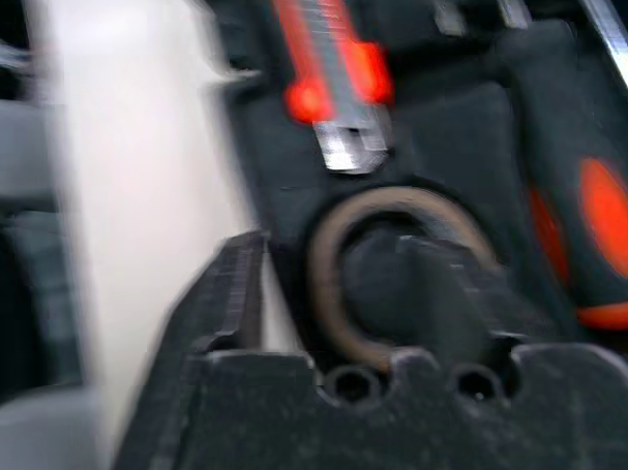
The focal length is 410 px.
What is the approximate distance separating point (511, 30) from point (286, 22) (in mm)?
72

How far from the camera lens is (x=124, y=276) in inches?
5.76

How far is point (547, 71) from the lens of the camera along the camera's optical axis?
0.121m

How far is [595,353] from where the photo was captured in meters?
0.063

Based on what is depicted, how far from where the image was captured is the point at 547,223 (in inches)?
4.49

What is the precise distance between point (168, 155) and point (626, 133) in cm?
15.0

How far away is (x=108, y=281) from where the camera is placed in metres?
0.147

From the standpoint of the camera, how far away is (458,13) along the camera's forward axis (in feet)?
0.430

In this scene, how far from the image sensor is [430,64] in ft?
0.436

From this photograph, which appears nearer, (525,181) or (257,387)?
(257,387)

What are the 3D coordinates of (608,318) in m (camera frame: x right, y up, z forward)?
(0.078, -0.022, 0.107)

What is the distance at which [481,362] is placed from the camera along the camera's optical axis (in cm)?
6.8

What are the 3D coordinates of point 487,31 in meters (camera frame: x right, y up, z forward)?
(0.056, 0.066, 0.131)

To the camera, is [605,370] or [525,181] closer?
[605,370]

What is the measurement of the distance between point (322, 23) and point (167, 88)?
6.9 cm

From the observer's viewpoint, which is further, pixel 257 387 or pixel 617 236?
pixel 617 236

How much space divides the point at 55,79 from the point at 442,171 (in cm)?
16.1

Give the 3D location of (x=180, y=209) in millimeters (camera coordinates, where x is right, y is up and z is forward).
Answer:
(-49, 10, 149)

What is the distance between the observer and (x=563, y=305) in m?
0.109

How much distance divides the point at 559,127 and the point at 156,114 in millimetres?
139
